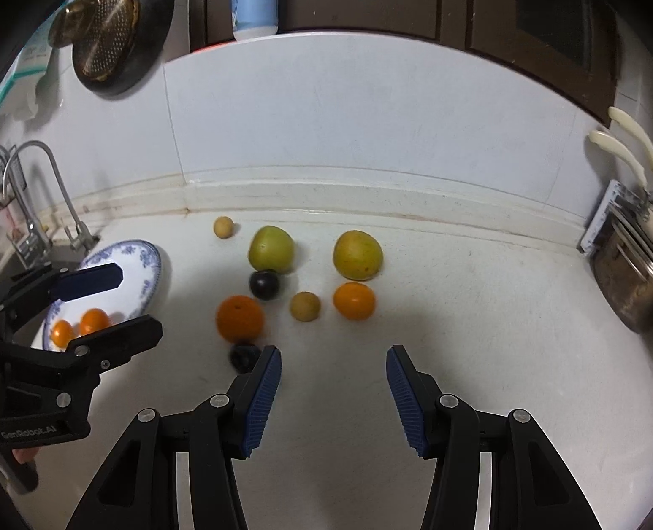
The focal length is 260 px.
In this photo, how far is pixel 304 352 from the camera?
0.666 ft

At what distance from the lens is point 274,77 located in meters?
0.25

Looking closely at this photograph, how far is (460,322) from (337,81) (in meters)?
0.30

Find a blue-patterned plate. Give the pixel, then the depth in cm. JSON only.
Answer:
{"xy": [155, 267], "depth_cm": 26.0}

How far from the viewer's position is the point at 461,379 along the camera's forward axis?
18.0 centimetres

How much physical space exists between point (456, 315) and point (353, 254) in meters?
0.12

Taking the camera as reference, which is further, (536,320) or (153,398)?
(536,320)

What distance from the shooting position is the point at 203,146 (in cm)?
31.7

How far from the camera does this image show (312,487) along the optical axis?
0.12 meters

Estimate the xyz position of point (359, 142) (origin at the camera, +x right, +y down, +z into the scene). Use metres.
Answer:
(0.041, -0.156, 0.303)

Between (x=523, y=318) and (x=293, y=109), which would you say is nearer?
(x=523, y=318)

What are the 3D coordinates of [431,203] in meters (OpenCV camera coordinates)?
(0.143, -0.086, 0.332)

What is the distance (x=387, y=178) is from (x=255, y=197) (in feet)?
0.60

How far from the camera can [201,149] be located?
0.32m

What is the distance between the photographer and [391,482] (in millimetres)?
124

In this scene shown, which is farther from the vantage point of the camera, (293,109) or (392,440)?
(293,109)

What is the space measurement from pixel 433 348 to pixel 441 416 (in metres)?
0.15

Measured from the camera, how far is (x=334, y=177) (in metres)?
0.34
